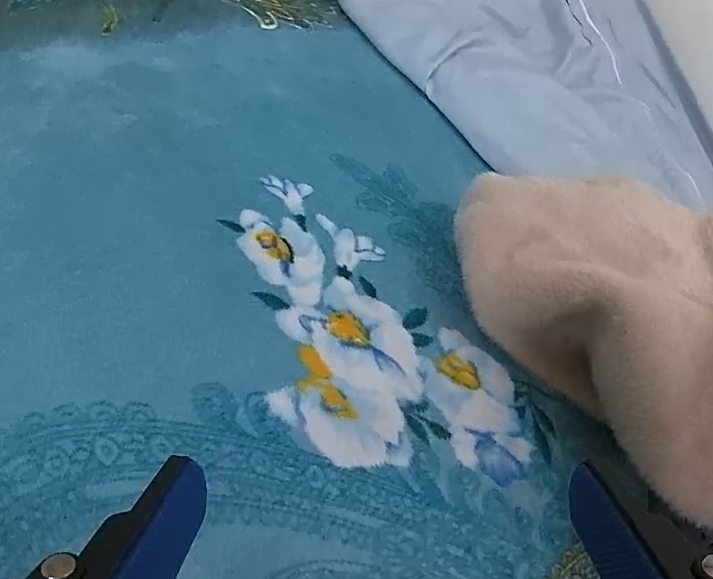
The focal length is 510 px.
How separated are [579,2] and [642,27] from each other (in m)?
0.269

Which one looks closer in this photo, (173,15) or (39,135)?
(39,135)

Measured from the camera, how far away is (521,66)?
0.512m

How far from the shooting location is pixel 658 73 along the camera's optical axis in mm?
778

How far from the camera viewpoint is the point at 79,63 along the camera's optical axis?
0.290 metres

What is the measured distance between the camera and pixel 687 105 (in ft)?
2.658

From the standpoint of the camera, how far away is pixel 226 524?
0.187m

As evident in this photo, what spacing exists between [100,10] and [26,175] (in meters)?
0.204

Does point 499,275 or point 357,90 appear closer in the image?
point 499,275

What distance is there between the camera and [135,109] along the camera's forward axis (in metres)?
0.292

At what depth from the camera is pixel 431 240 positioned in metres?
0.354

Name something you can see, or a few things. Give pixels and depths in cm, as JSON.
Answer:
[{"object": "bedspread", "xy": [17, 222], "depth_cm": 21.1}]

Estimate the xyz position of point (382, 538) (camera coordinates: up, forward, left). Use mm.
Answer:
(-115, 213, -11)

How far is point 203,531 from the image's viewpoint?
181 mm

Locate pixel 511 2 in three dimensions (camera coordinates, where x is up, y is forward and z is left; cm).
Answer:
(39.8, 58.6, -20.5)

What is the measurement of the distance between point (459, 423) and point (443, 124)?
0.305 m

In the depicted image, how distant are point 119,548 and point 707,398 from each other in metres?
0.305

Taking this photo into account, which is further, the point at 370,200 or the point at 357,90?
the point at 357,90
